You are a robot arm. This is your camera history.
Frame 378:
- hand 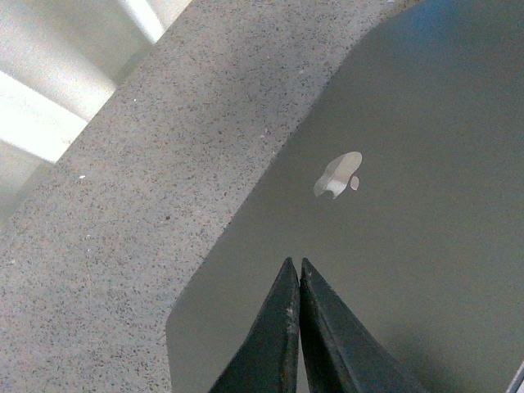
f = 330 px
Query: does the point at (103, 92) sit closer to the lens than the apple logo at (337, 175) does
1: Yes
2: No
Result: 2
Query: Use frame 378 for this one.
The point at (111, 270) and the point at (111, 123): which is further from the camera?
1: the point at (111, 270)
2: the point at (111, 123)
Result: 2
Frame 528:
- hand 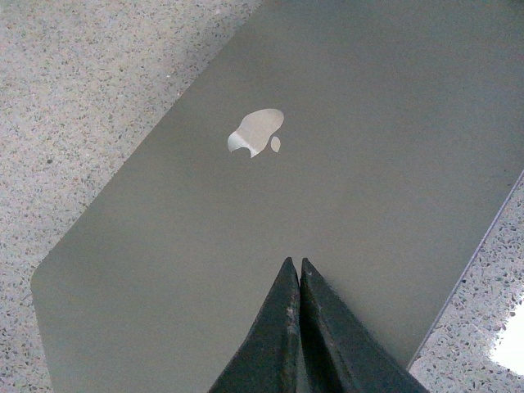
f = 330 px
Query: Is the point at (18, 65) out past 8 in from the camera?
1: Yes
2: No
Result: 1
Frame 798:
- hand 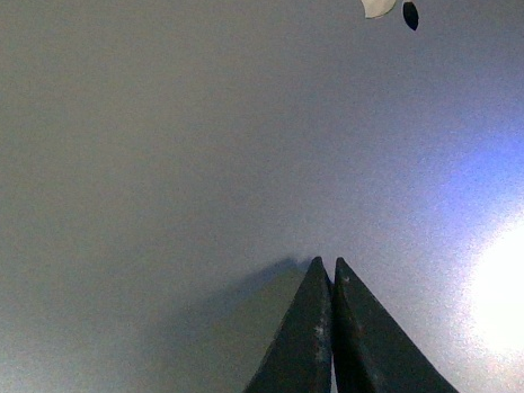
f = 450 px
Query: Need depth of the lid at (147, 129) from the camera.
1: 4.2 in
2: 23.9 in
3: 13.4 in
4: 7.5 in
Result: 1
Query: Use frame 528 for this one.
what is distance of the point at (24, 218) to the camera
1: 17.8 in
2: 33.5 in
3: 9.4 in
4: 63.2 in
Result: 3
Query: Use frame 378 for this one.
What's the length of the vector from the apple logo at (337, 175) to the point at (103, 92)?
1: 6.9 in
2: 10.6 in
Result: 2
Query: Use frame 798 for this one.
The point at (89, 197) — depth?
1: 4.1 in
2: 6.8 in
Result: 1
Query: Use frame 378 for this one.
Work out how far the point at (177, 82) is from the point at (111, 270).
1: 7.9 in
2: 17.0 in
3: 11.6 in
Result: 1
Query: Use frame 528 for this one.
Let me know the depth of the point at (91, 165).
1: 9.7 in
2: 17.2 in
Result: 1
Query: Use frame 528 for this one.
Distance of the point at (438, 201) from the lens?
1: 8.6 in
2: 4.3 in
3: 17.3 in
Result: 2
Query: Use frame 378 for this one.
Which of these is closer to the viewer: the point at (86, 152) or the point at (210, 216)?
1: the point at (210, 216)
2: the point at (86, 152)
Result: 1
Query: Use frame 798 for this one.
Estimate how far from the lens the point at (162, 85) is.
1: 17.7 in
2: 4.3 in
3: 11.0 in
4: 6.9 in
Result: 2
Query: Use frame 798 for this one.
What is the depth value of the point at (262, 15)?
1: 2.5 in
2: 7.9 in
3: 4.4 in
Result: 3
